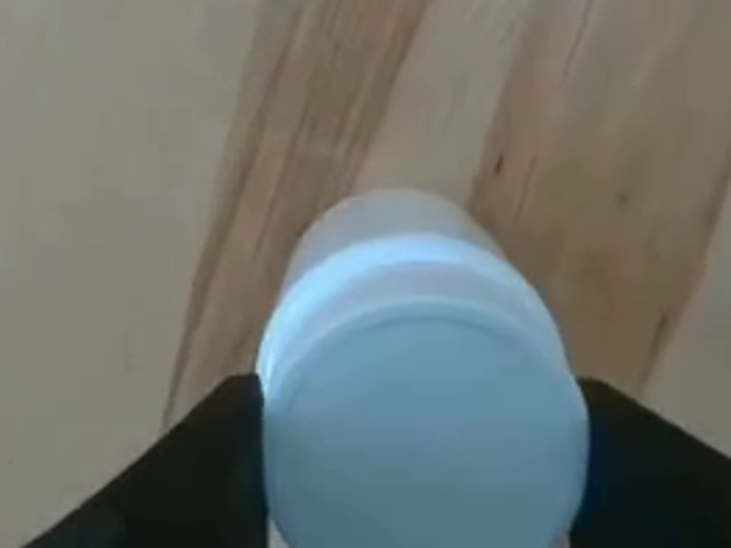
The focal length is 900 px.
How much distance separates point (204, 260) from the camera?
164 mm

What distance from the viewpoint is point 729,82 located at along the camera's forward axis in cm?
15.7

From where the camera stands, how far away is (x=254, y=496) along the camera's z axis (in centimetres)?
9.0

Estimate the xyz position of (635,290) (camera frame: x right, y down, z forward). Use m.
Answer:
(0.049, 0.003, 0.166)

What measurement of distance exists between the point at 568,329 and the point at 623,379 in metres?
0.015

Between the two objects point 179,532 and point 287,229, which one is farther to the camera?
point 287,229

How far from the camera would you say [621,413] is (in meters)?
0.095

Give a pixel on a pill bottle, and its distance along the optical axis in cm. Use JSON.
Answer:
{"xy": [426, 435], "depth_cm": 9.6}

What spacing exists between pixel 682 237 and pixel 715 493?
0.095 metres

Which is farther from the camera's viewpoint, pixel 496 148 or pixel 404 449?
pixel 496 148

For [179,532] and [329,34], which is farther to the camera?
[329,34]

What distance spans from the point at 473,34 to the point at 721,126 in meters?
0.046

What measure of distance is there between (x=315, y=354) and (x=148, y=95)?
0.081m

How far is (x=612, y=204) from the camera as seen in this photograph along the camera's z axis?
16.2cm

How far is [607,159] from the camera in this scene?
16.0 centimetres

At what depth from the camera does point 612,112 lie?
0.518 ft

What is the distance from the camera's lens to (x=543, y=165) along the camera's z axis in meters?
0.160

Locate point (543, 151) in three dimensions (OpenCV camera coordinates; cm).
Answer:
(3.1, -2.2, 16.0)
